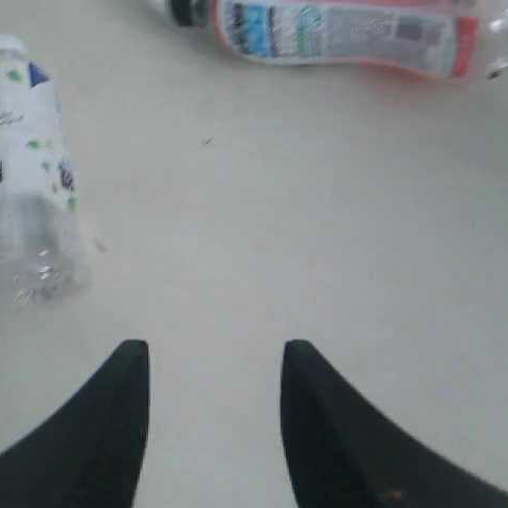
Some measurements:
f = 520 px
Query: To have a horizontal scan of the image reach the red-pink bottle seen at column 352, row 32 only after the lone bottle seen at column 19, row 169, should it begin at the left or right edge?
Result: Left.
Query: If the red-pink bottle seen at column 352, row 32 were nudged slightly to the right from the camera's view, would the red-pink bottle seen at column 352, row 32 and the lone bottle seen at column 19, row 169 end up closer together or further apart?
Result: Further apart.
